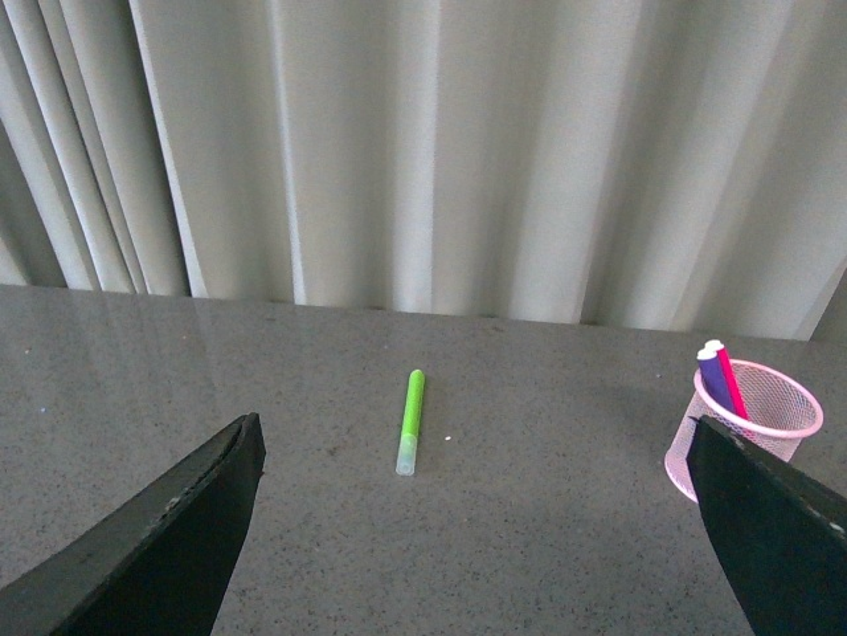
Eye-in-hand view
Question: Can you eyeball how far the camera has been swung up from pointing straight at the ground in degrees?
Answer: 61

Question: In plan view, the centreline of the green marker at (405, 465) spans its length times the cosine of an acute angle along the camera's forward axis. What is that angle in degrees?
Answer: 3

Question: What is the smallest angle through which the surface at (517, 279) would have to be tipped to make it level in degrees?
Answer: 86

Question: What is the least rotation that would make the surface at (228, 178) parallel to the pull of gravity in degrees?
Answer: 5

